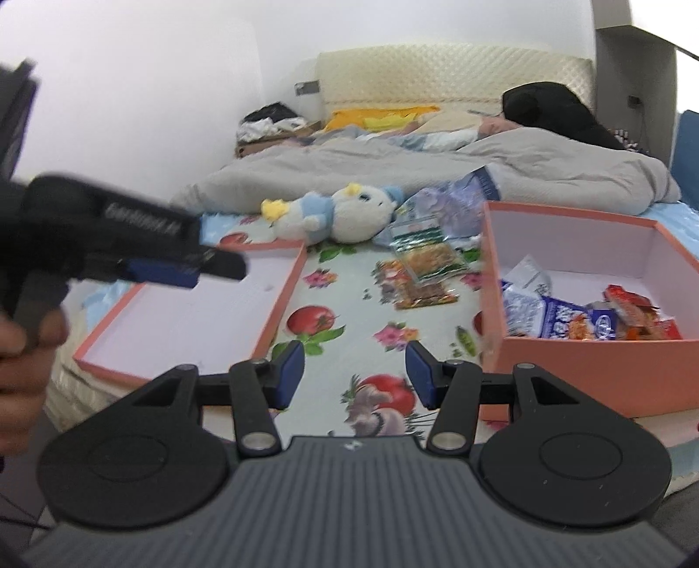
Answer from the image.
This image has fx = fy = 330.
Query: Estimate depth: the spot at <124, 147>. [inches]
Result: 40 in
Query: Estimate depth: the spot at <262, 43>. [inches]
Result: 72 in
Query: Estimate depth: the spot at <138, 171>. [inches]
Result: 44 in
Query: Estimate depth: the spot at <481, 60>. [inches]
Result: 61 in
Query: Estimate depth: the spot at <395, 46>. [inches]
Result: 64 in
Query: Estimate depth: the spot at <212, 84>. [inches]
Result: 59 in
